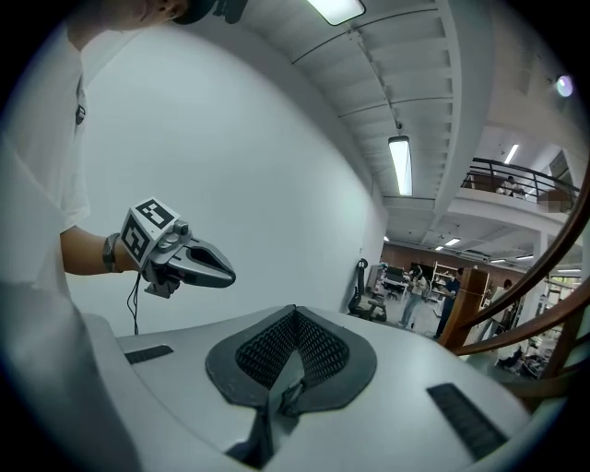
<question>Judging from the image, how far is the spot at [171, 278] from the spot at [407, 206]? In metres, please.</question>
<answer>3.50</answer>
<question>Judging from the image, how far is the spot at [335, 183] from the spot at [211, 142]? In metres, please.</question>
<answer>1.08</answer>
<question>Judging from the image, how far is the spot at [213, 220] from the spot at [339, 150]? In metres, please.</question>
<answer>1.32</answer>
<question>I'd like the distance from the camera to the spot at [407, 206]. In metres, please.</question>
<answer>2.47</answer>
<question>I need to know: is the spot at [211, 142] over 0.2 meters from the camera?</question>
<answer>yes</answer>
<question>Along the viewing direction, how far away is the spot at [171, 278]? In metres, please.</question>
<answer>0.18</answer>
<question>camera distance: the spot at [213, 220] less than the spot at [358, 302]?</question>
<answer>yes</answer>
